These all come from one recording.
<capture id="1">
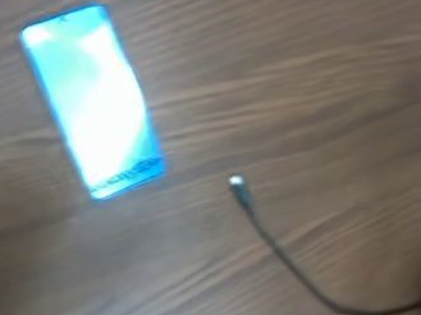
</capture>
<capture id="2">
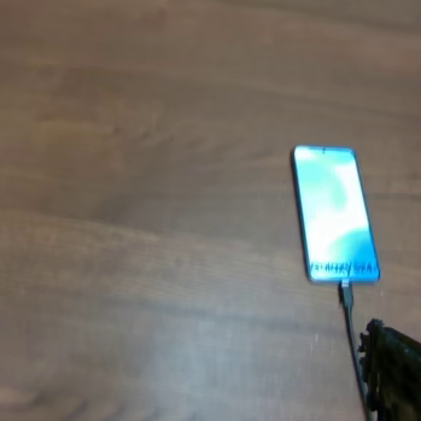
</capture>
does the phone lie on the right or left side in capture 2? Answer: Right.
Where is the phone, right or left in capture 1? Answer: Left.
